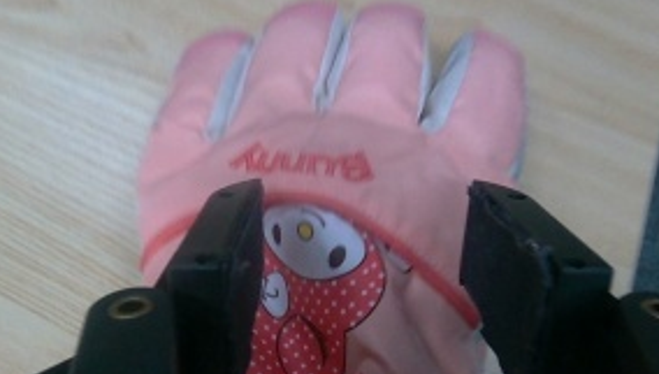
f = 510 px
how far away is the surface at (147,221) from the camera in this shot 123 millimetres
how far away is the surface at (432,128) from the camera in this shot 123 millimetres
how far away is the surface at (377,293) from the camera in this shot 103 millimetres
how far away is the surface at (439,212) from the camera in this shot 113 millimetres
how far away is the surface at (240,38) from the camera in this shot 155 millimetres
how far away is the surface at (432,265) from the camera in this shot 109 millimetres
